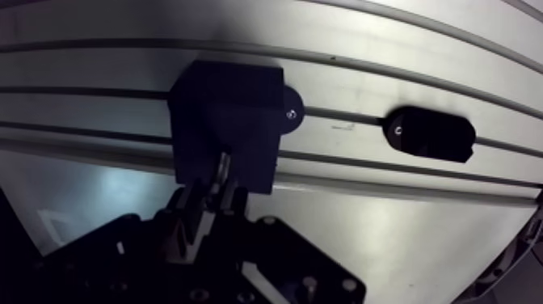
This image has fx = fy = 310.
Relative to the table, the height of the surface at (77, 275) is 0.193 m.
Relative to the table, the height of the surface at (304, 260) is 0.175 m.
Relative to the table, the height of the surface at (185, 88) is 0.051 m.
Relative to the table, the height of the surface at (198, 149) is 0.067 m.
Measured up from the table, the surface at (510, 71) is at 0.000 m.
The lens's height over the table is 0.242 m.
